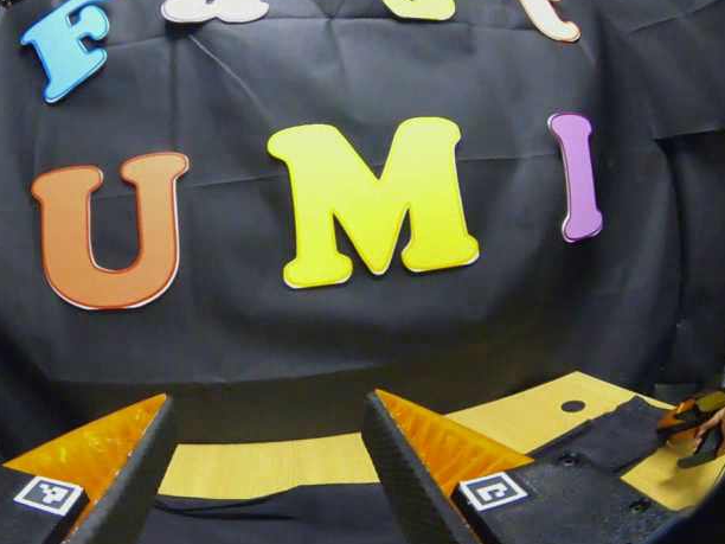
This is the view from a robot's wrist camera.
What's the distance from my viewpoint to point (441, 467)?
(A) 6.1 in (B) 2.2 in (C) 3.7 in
C
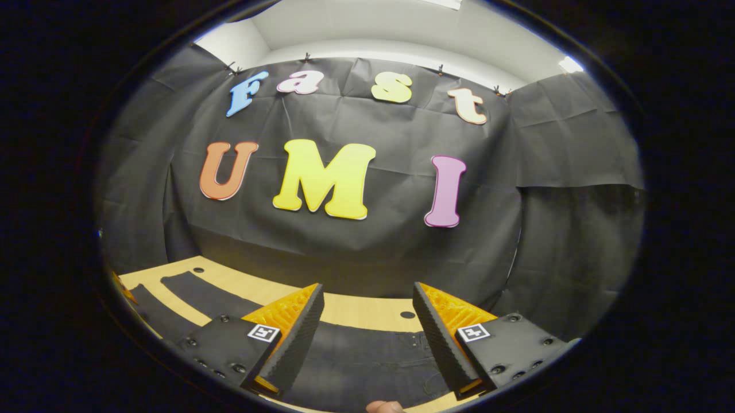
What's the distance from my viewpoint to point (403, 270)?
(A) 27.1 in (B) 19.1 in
A
